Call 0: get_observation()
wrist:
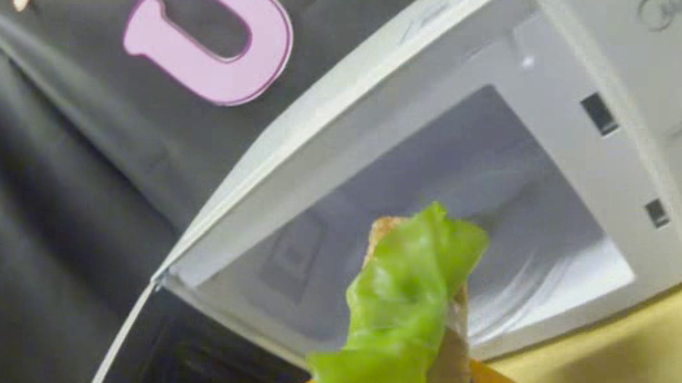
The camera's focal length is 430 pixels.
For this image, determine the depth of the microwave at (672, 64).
It's roughly 10.3 centimetres from the lens.
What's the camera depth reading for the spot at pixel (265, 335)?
Estimated at 30.8 centimetres.
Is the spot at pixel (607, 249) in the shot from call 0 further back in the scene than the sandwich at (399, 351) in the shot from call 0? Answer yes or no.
yes
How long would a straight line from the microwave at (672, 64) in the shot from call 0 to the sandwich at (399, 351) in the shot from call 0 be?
13.8 centimetres or so.
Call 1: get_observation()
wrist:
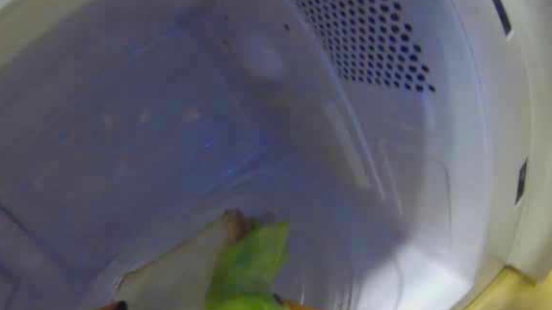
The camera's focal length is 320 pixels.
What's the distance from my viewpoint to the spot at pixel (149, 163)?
Roughly 27.9 centimetres from the viewpoint.
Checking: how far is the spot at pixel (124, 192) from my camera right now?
Maybe 27.6 centimetres.
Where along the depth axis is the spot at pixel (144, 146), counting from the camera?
Depth: 27.1 centimetres.
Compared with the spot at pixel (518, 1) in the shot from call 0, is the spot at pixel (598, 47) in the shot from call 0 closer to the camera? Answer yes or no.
yes
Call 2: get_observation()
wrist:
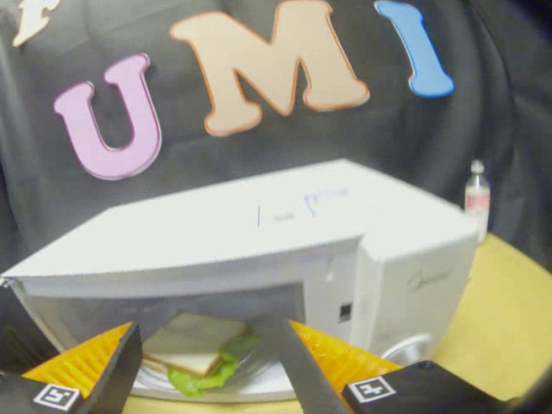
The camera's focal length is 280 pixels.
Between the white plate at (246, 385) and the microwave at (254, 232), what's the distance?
Straight line: 21.5 centimetres.
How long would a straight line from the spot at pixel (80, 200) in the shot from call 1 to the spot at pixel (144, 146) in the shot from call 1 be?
They're about 9.2 centimetres apart.
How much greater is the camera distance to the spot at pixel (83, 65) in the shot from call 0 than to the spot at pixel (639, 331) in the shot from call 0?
45.4 centimetres behind.
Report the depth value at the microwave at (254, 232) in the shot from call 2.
It's 20.2 centimetres away.
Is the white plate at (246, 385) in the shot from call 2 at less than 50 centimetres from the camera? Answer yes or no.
yes
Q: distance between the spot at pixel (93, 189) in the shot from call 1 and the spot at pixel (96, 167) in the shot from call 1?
Somewhere around 2.7 centimetres.
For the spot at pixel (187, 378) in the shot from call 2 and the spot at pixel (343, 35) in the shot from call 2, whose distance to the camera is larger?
The spot at pixel (343, 35) in the shot from call 2, I'd say.
